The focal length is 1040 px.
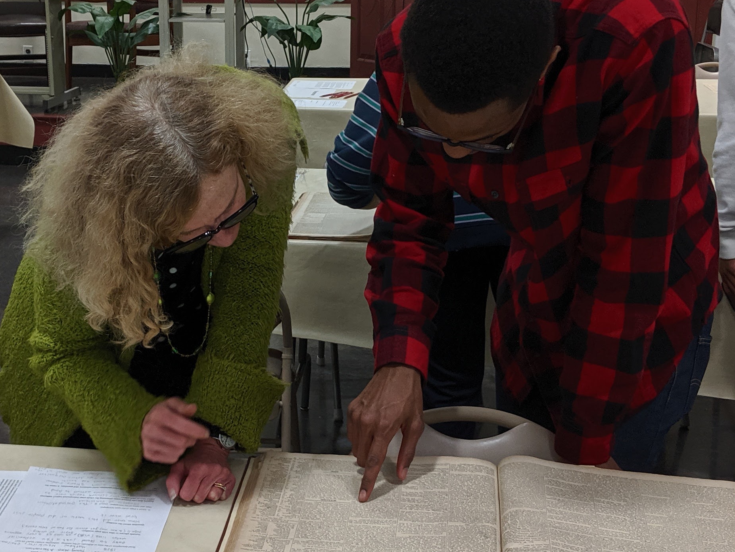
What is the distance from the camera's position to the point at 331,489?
1245 mm

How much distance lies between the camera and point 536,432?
1402mm

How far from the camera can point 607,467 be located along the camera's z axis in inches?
54.2

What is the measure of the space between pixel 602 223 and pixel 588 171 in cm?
7

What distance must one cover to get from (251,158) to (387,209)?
0.25m

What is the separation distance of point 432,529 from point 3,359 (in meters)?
0.65

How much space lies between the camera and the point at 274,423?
304cm

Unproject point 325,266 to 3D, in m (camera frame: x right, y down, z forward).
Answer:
(-0.10, -0.02, 2.35)

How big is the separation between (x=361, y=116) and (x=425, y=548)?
0.95 meters

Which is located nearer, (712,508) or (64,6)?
(712,508)

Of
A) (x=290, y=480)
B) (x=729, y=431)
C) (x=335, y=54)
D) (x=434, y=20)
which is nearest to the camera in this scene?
(x=434, y=20)

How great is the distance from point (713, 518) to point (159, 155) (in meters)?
0.75

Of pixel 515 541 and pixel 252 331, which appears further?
pixel 252 331

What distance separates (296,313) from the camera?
93.7 inches

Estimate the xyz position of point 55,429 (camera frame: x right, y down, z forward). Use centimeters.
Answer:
(-43, 21, 141)

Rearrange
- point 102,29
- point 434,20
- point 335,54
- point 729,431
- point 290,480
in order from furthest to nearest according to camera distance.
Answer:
point 335,54 > point 102,29 > point 729,431 > point 290,480 > point 434,20

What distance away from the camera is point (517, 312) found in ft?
4.99

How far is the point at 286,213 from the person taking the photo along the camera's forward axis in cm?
143

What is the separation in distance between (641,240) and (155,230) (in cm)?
58

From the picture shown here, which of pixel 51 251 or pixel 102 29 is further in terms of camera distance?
pixel 102 29

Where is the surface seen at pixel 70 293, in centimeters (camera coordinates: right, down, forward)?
(-38, 2, 129)

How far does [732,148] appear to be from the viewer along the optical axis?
6.64 feet

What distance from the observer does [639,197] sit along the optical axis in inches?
50.3
